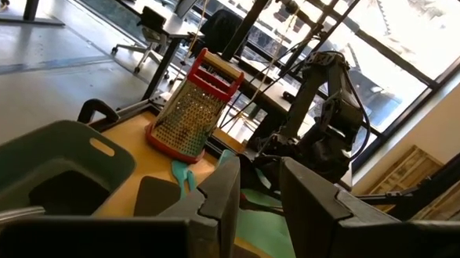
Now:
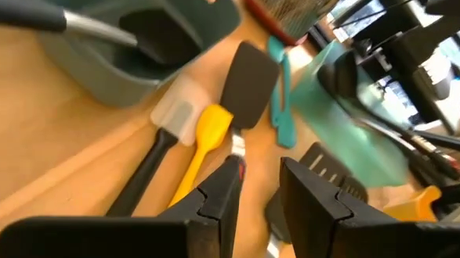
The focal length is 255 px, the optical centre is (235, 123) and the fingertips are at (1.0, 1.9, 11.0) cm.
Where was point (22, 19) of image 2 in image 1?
out of view
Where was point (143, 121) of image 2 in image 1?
out of view
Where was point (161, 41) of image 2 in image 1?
[70, 198]
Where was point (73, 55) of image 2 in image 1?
out of view
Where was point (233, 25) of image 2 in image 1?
[131, 168]
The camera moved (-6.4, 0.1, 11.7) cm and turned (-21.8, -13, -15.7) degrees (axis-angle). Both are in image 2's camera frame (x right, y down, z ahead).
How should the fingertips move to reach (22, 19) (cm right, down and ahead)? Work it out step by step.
Match in image 1: out of view, so can't triangulate
Depth ~ 13.1 cm
Right of the camera ~ -11.1 cm
Down from the camera ~ -5.5 cm
From the fingertips = (right, down, depth) - fingertips = (-11.1, -5.5, 13.1) - (1.0, 1.9, 11.0) = (-12.1, -7.4, 2.1) cm
Between the fingers? no
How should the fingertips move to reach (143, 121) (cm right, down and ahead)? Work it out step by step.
Match in image 1: out of view, so can't triangulate
Depth ~ 27.4 cm
Right of the camera = (x - centre x) * depth / focal length = (143 - 235) * 27.4 / 255 = -9.9 cm
Down from the camera = (y - centre y) * depth / focal length = (121 - 123) * 27.4 / 255 = -0.2 cm
From the fingertips = (right, down, depth) - fingertips = (-9.9, -0.2, 27.4) - (1.0, 1.9, 11.0) = (-10.9, -2.1, 16.4) cm
Between the fingers? no
